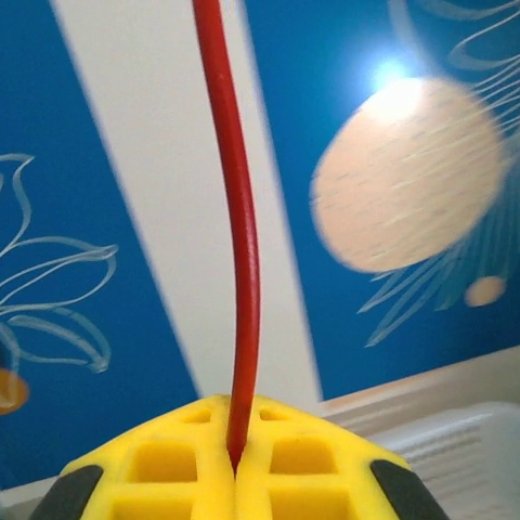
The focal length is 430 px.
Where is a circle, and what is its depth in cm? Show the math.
Pixel: (408, 176)
Edges: (338, 259), (475, 97)
Apparent span = sqrt((475 - 338)**2 + (259 - 97)**2) = 212 px
Real span ~ 17.4 cm
Depth = focal length * real span / apparent span = 430 * 17.4 / 212 = 35.3 cm
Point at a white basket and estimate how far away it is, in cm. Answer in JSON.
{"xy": [491, 460], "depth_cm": 44.7}
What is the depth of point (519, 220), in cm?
40.1
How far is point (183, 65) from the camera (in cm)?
30.9
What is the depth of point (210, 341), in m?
0.419
